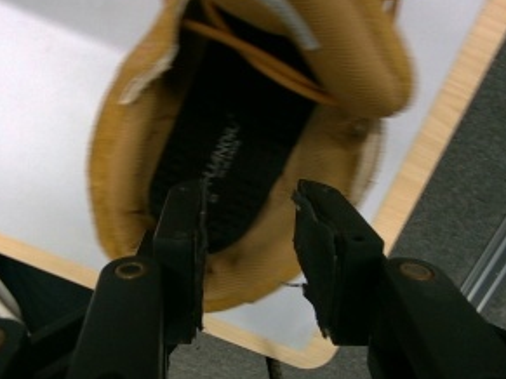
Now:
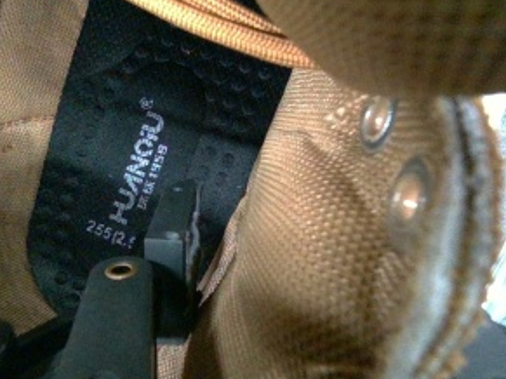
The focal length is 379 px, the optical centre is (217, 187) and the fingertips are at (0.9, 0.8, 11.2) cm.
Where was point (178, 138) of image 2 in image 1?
[248, 137]
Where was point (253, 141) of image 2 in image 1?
[289, 143]
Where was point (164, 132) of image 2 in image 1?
[239, 133]
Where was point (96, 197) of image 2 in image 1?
[193, 167]
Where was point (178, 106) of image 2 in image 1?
[246, 119]
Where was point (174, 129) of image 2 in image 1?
[246, 132]
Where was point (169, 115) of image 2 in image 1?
[243, 123]
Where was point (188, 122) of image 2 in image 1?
[254, 129]
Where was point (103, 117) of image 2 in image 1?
[201, 121]
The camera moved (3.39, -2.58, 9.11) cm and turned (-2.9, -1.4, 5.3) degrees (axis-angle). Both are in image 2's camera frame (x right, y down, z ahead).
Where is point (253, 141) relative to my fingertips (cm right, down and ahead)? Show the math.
In image 1: (289, 143)
Lens distortion: small
Corrected for the turn = (289, 143) rotated by (2.9, 1.4, -5.3) degrees = (294, 116)
Shift in x = 294 − 253 = 41 px
Pixels from centre = 294 − 217 = 77 px
Depth = (focal length × move right − pixels from centre × move ahead) / shift = (379 × 3.39 − 77 × 9.11) / 41 = (1284.81 − 701.47) / 41 = 583.34 / 41 = 14.2 cm
Right of the camera = (x − centre x) × depth / focal length = (253 − 217) × 14.2 / 379 = 1.3 cm
Down from the camera = (y − centre y) × depth / focal length = (141 − 187) × 14.2 / 379 = -1.7 cm
From the fingertips = (right, down, depth) − fingertips = (1.3, -1.7, 14.2) − (0.9, 0.8, 11.2) = (0.4, -2.5, 3.0) cm
Between the fingers? no
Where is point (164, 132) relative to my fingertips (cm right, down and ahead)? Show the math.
In image 1: (239, 133)
Lens distortion: small
Corrected for the turn = (239, 133) rotated by (2.9, 1.4, -5.3) degrees = (242, 111)
Shift in x = 242 − 164 = 78 px
Pixels from centre = 242 − 217 = 25 px
Depth = (focal length × move right − pixels from centre × move ahead) / shift = (379 × 3.39 − 25 × 9.11) / 78 = (1284.81 − 227.75) / 78 = 1057.06 / 78 = 13.6 cm
Right of the camera = (x − centre x) × depth / focal length = (164 − 217) × 13.6 / 379 = -1.9 cm
Down from the camera = (y − centre y) × depth / focal length = (132 − 187) × 13.6 / 379 = -2.0 cm
From the fingertips = (right, down, depth) − fingertips = (-1.9, -2.0, 13.6) − (0.9, 0.8, 11.2) = (-2.8, -2.8, 2.4) cm
Between the fingers? no
